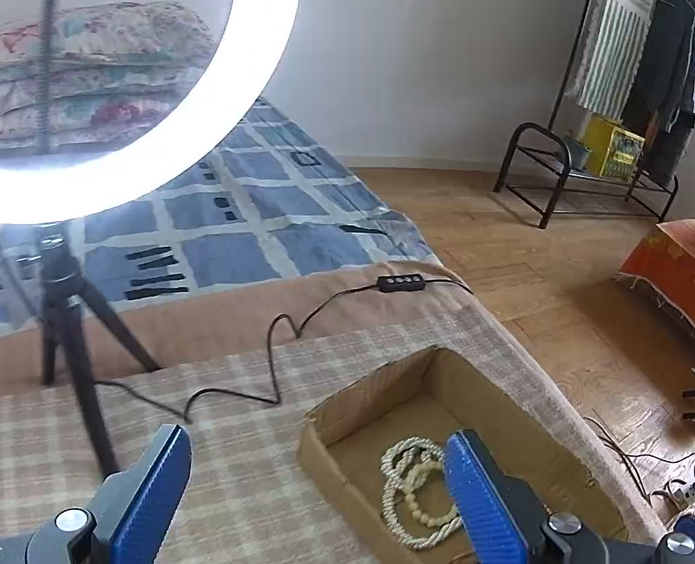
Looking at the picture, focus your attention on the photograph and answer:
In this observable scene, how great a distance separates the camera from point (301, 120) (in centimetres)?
158.2

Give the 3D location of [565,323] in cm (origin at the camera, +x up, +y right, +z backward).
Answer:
(-11.1, 66.0, -120.6)

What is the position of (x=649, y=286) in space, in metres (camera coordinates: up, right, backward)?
(0.008, 1.161, -1.400)

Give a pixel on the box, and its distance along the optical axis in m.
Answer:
(384, 408), 0.400 m

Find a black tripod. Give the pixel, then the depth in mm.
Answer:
(63, 298), 256 mm

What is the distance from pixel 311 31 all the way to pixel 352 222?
1017 mm

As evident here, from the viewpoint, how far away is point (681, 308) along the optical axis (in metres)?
1.263

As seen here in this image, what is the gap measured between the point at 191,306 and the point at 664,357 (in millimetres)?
1447

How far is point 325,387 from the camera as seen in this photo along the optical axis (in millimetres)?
421

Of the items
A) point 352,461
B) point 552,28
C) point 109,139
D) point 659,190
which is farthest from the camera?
point 659,190

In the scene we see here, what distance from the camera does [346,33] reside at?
1430 millimetres

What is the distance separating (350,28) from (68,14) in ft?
3.319

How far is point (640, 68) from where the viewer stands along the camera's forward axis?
5.216ft

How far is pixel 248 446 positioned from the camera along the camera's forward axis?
351 mm

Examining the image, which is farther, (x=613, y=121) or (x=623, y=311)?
(x=613, y=121)

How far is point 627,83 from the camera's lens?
1.623 metres

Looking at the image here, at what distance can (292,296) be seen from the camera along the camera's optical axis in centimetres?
52.2

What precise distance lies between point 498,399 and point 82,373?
350 millimetres

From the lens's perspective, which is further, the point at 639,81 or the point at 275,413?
the point at 639,81
